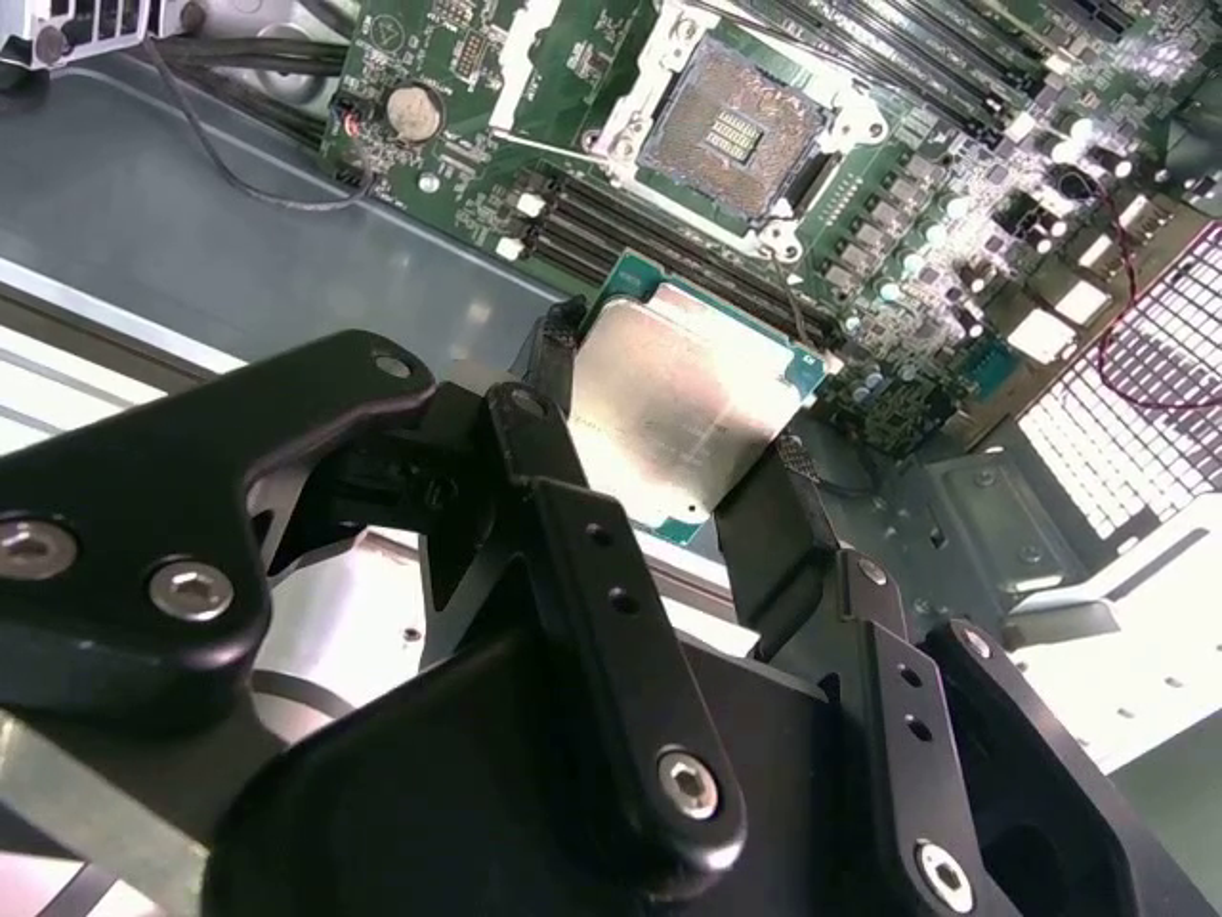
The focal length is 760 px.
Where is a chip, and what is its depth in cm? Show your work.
Position in the image: (736, 132)
Edge pixels: (671, 99), (799, 167)
Size in the image = √((799 − 671)² + (167 − 99)²) = 145 px
Real size ≈ 5.7 cm
Depth = focal length × real size ÷ size in the image = 760 × 5.7 ÷ 145 = 29.9 cm
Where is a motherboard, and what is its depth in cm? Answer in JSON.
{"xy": [846, 167], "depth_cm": 29.9}
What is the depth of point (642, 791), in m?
0.061
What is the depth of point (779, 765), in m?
0.081
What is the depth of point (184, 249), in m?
0.230
